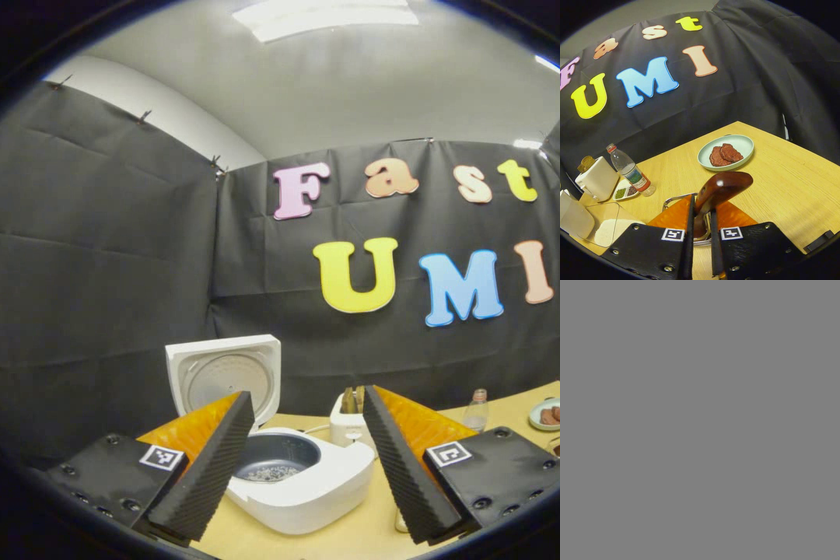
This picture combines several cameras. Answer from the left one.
What's the spatial distance between the surface at (268, 185) and the surface at (450, 389)? Report lengths in metres.
Answer: approximately 1.455 m
What's the distance to the surface at (384, 232) from the camera position? Report lengths in metres.
Answer: approximately 0.965 m
Give me the range from the camera to the surface at (450, 389). Report lengths in metres.
Answer: approximately 0.737 m
The surface at (485, 255) and the surface at (233, 173): how much farther off is the second one? Report lengths in metres.
Answer: approximately 0.694 m
How much distance lies between the surface at (233, 173) and the surface at (485, 255), point to point? Report lengths in metres.
Answer: approximately 1.487 m
In three-dimensional space, how far apart are the surface at (384, 232) and the surface at (397, 141)? Report lengths in metres.
Answer: approximately 0.648 m
